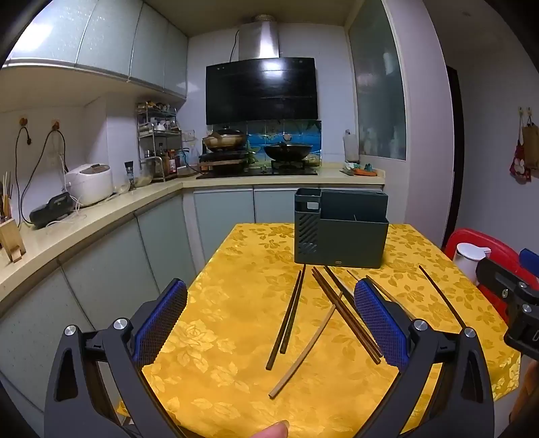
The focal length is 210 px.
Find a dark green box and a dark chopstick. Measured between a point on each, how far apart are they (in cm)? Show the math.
Dark green box: at (339, 227), depth ~ 42.1 cm
Dark chopstick: at (298, 289), depth ~ 38.7 cm
Difference across the image ~ 15.1 cm
Depth difference = 42.1 - 38.7 = 3.4 cm
Total distance = sqrt(difference across the image**2 + depth difference**2) = sqrt(15.1**2 + 3.4**2) = 15.5 cm
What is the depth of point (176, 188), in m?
1.087
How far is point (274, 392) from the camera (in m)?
0.183
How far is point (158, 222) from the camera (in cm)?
93.1
